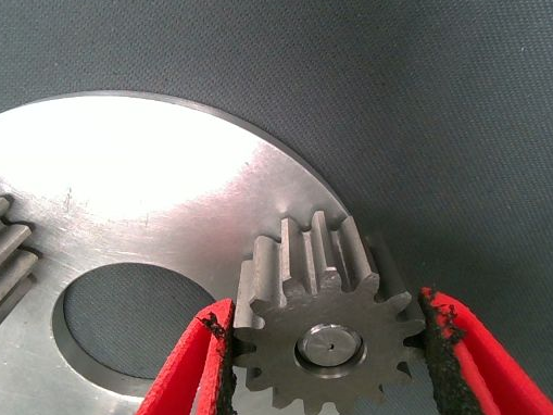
Q: how far between pixel (x=487, y=313) and the round metal plate located at (x=142, y=183)
[1] 3 cm [2] 6 cm [3] 11 cm
A: [3]
Q: From the camera's point of view, which is nearer: pixel (x=451, y=337) or the round metal plate located at (x=142, y=183)?
[1] pixel (x=451, y=337) [2] the round metal plate located at (x=142, y=183)
A: [1]
Q: More than 5 cm between the camera and the smaller gear located at (x=325, y=321)?
[1] Yes [2] No
A: [1]
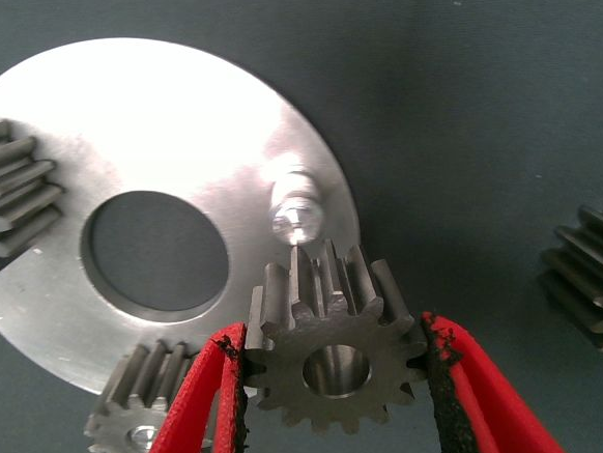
Q: how far between the round steel plate located at (x=170, y=114) and the bare peg located at (x=293, y=214)
A rough figure will do.
A: 5 cm
Q: More than 6 cm between the camera and the bare peg located at (x=293, y=214)?
[1] Yes [2] No
A: [1]
